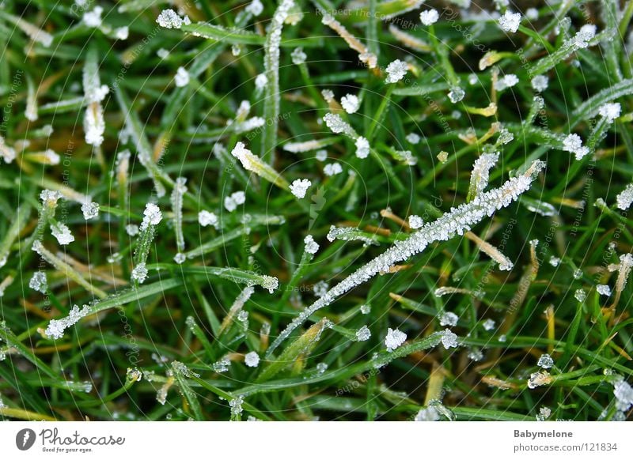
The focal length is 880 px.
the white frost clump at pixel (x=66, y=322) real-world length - 1.0 centimeters
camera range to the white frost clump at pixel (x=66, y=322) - 17.3 centimeters
